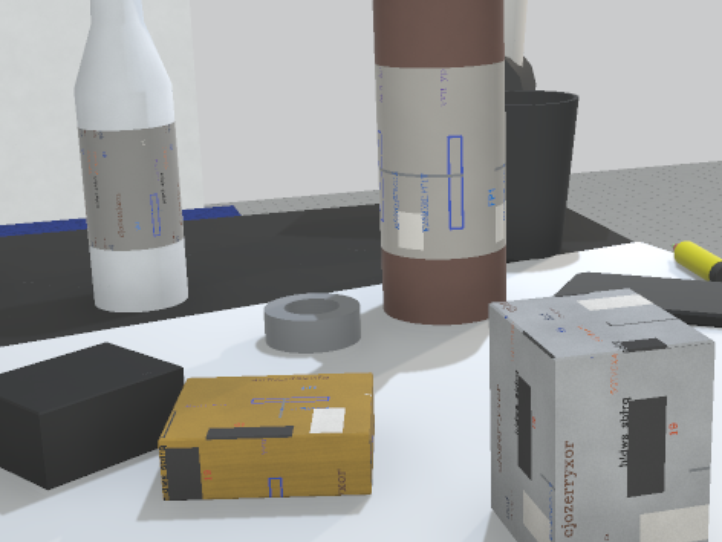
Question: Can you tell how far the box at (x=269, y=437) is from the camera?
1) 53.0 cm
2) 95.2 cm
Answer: 1)

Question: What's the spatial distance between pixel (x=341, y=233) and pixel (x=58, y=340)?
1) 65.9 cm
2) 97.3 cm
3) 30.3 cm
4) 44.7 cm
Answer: 3)

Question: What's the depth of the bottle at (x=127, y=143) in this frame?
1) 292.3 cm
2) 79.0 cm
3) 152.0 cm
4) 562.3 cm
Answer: 2)

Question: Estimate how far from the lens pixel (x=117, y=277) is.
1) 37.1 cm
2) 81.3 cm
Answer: 2)

